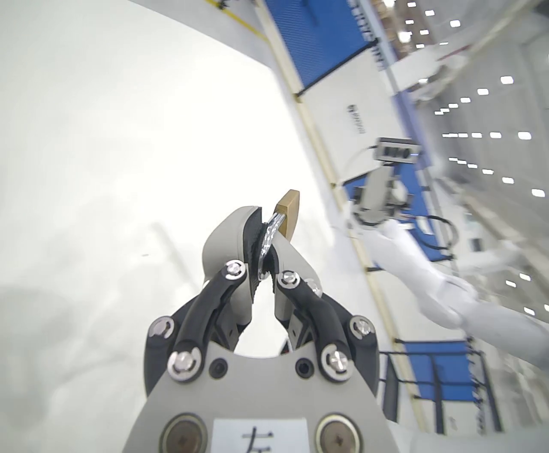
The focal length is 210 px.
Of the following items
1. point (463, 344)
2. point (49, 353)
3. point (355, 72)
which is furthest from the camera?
point (463, 344)

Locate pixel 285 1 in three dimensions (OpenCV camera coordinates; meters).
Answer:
(0.240, -3.042, 2.559)

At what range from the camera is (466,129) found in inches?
115.53

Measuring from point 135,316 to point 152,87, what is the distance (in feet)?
0.953

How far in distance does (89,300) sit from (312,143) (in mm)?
3372

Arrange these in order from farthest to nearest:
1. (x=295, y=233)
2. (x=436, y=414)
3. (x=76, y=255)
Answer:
1. (x=436, y=414)
2. (x=295, y=233)
3. (x=76, y=255)

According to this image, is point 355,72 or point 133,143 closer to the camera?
point 133,143

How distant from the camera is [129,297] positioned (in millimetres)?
196

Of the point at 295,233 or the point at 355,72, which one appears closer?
the point at 295,233

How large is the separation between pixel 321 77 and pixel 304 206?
3.003 meters

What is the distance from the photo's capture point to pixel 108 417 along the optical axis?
0.520ft

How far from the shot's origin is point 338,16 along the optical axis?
235.5 cm

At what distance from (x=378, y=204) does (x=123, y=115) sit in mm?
339

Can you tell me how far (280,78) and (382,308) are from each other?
4.110 metres

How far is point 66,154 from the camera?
0.587ft

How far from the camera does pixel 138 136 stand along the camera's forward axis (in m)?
0.240

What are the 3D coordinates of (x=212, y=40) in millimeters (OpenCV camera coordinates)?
(-113, -387, 406)

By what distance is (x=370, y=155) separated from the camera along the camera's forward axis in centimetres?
285.5

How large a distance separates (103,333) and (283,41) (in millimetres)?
3771

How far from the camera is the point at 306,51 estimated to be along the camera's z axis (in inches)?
105.58

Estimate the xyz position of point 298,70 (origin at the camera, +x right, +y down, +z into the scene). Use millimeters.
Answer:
(442, -2230, 2834)

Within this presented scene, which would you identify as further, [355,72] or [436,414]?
[355,72]

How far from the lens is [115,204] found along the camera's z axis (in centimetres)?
20.4
